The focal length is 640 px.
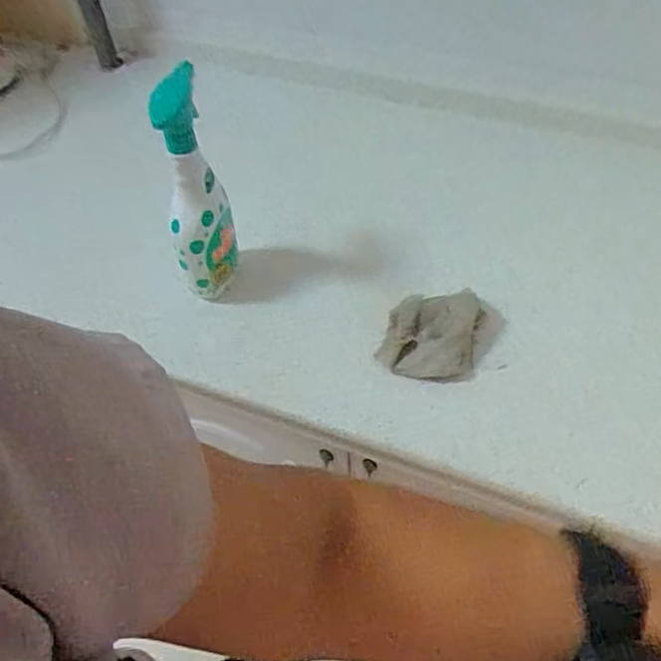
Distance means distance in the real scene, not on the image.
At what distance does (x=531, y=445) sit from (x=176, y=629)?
467 millimetres

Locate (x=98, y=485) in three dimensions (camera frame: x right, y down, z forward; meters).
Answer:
(-0.083, 0.055, 0.230)

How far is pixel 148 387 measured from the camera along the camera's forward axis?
0.261 m

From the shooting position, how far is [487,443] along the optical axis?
2.191 ft

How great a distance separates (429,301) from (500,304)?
0.304ft

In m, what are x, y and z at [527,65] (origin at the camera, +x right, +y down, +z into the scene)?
(0.271, -0.366, 0.888)

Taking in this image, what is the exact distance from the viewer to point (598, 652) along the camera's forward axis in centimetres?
28.9

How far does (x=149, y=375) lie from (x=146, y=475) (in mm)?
41

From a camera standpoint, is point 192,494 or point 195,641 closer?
point 192,494

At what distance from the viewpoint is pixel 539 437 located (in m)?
0.661

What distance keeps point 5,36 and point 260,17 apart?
20.12 inches

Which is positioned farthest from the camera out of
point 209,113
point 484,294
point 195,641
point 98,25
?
point 209,113

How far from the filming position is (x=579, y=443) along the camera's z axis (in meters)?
0.657

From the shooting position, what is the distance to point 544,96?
0.925m

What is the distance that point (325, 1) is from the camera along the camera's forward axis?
0.809 metres

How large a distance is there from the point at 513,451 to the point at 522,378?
0.248ft

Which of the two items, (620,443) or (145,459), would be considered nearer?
(145,459)

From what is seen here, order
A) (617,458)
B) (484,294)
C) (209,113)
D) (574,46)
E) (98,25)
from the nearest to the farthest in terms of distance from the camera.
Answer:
(617,458), (484,294), (574,46), (98,25), (209,113)

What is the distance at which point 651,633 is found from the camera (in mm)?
287

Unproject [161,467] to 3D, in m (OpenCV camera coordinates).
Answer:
(-0.066, 0.054, 0.252)

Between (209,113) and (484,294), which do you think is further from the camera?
(209,113)

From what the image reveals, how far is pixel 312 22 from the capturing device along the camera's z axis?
869 millimetres

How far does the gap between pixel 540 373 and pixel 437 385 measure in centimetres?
10.6
